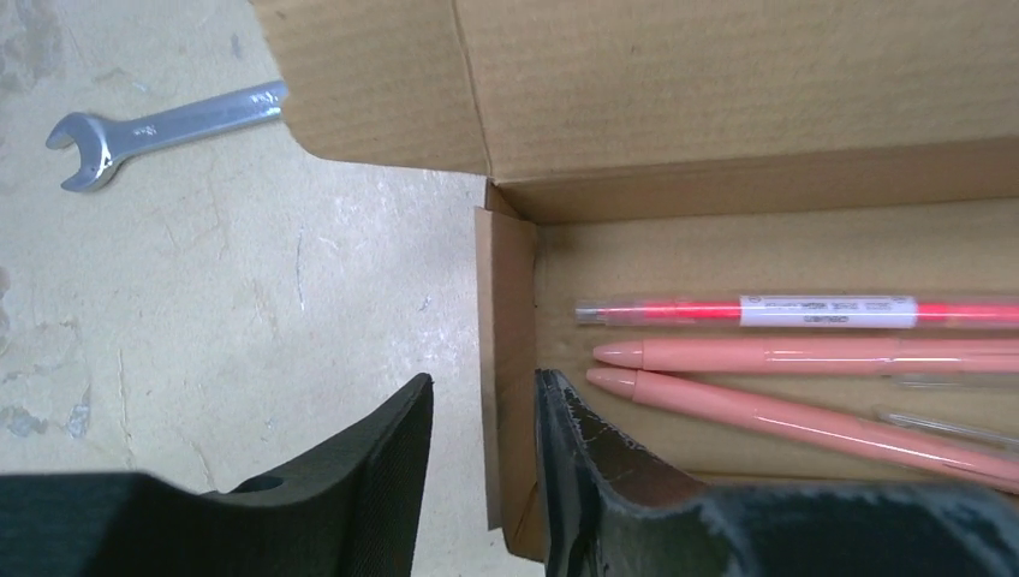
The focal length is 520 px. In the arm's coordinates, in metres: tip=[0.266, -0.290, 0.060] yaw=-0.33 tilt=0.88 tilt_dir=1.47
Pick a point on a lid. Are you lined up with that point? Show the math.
Lid: at (518, 89)
Where the gripper would land if it went straight down: (489, 377)
Offset right in the picture ≈ 0.015 m
Offset up in the picture ≈ 0.072 m
Picture right, in the arm's axes = (cos(yaw), sin(yaw)) = (cos(-0.33), sin(-0.33)) = (0.946, -0.324)
Picture up, in the arm's axes = (-sin(yaw), cos(yaw)) = (0.324, 0.946)
Move = offset right × picture right + offset up × picture up = 0.015 × (0.946, -0.324) + 0.072 × (0.324, 0.946) = (0.038, 0.063) m
Target = tip + move = (0.266, -0.290) + (0.038, 0.063) = (0.304, -0.227) m
Distance to move = √(0.038² + 0.063²) = 0.074 m
Lined up (within 0.02 m)? 0.074 ≥ 0.02, so no
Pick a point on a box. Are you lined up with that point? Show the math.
Box: at (740, 144)
Where the gripper would land if it went straight down: (489, 377)
Offset right in the picture ≈ 0.064 m
Offset up in the picture ≈ 0.059 m
Picture right, in the arm's axes = (cos(yaw), sin(yaw)) = (cos(-0.33), sin(-0.33)) = (0.946, -0.324)
Picture up, in the arm's axes = (-sin(yaw), cos(yaw)) = (0.324, 0.946)
Move = offset right × picture right + offset up × picture up = 0.064 × (0.946, -0.324) + 0.059 × (0.324, 0.946) = (0.080, 0.035) m
Target = tip + move = (0.266, -0.290) + (0.080, 0.035) = (0.346, -0.255) m
Distance to move = √(0.080² + 0.035²) = 0.087 m
Lined up (within 0.02 m)? 0.087 ≥ 0.02, so no
